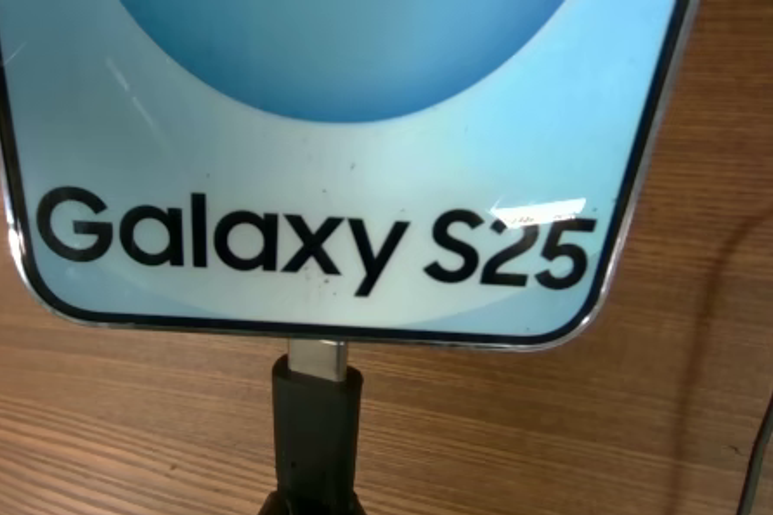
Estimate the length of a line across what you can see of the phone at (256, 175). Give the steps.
Real size: about 6.6 cm
Edges: (4, 175), (642, 175)
Size in the image = 642 - 4 = 638 px
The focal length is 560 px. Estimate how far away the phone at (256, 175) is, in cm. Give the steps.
Depth = focal length * real size / size in the image = 560 * 6.6 / 638 = 5.8 cm
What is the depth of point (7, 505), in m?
0.365
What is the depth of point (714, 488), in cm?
24.3
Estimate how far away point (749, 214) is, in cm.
23.7
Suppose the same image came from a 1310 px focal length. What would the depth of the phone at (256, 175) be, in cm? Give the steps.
Depth = focal length * real size / size in the image = 1310 * 6.6 / 638 = 13.6 cm
